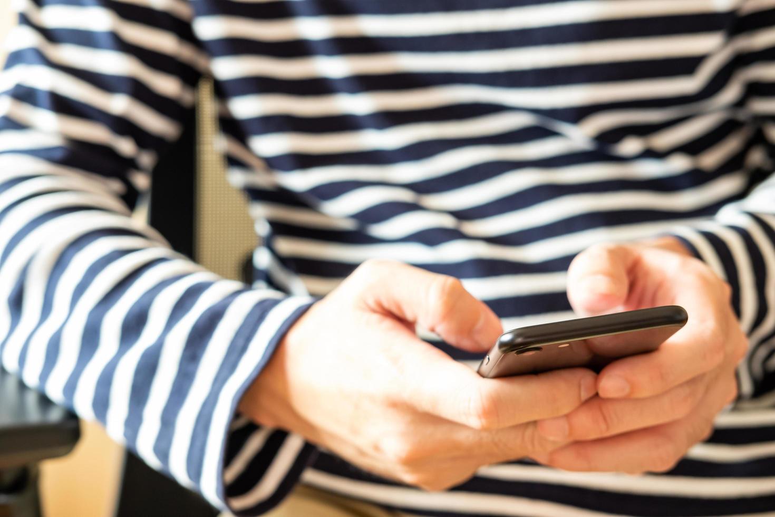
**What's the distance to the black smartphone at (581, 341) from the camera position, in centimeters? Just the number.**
43.1

